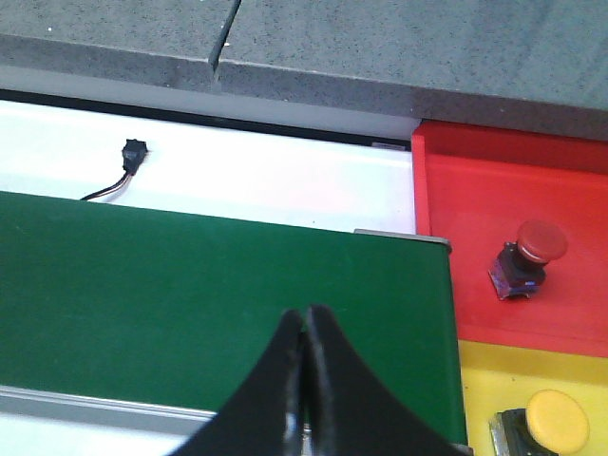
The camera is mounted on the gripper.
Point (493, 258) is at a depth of 45.2 cm.
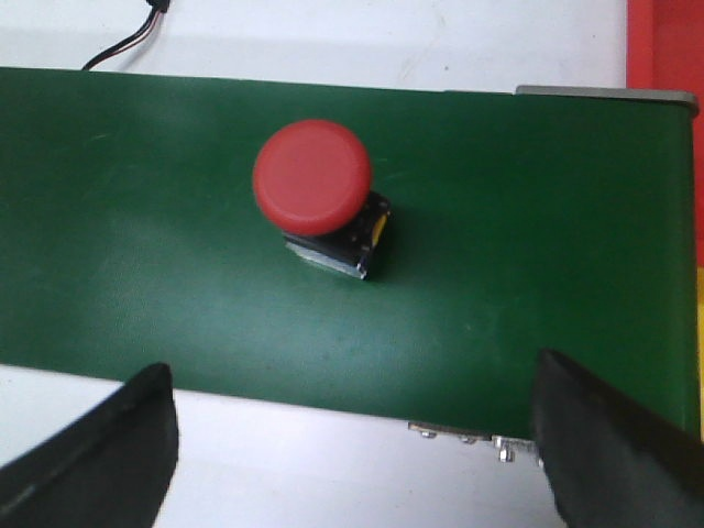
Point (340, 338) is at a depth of 22.9 cm.
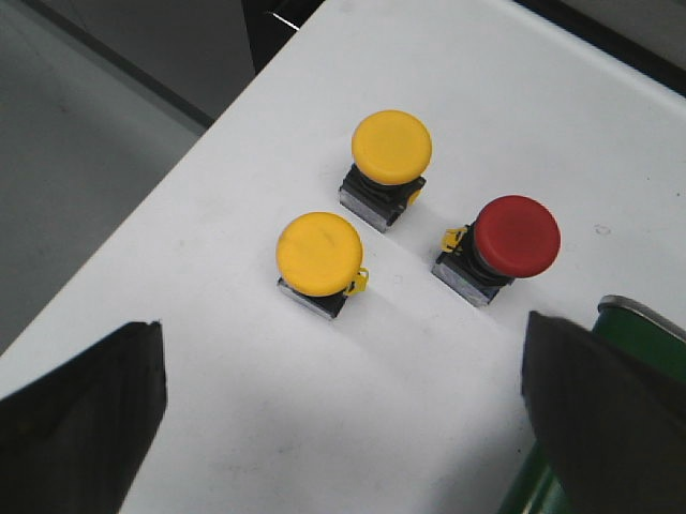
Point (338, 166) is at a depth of 32.3 cm.
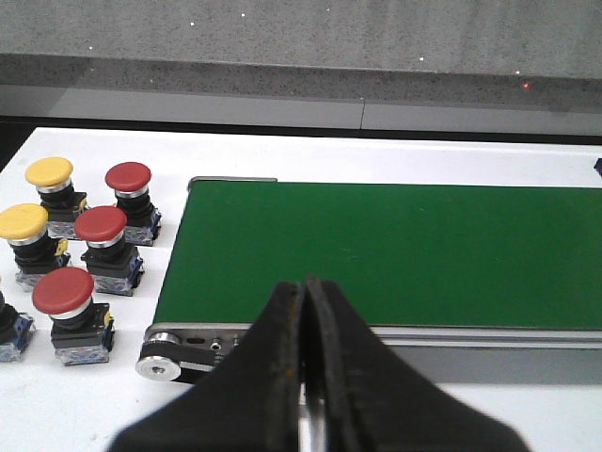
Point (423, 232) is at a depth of 37.4 cm.
